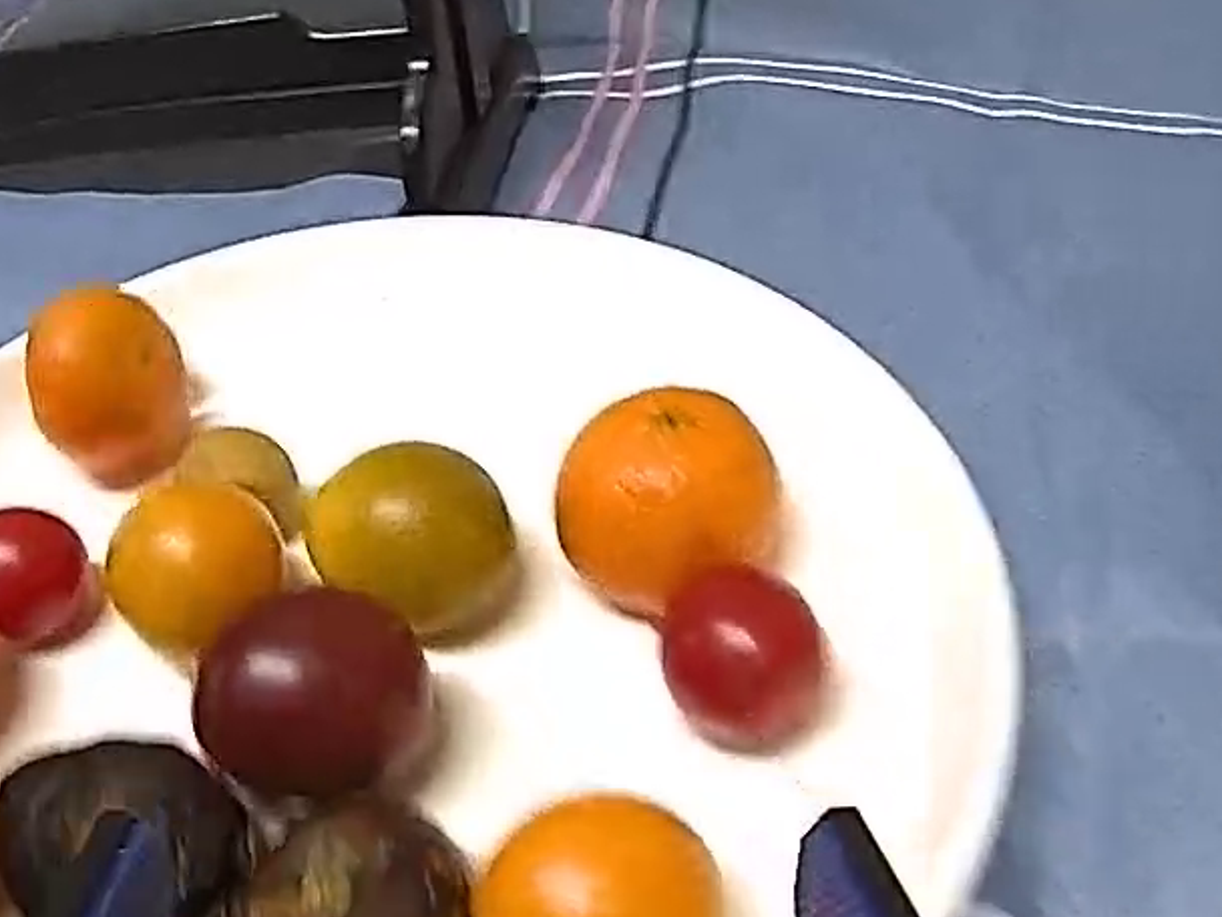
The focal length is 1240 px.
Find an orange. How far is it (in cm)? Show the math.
Pixel: (666, 489)
Edge pixels: (561, 547), (767, 442)
Size in pixels = sqrt((767 - 561)**2 + (547 - 442)**2) = 231 px
Real size ~ 4.5 cm
Distance = focal length * real size / size in pixels = 1240 * 4.5 / 231 = 24.2 cm
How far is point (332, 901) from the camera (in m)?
0.19
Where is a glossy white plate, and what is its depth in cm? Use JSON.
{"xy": [903, 435], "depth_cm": 23.8}
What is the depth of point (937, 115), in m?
0.38
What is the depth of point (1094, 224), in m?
0.33
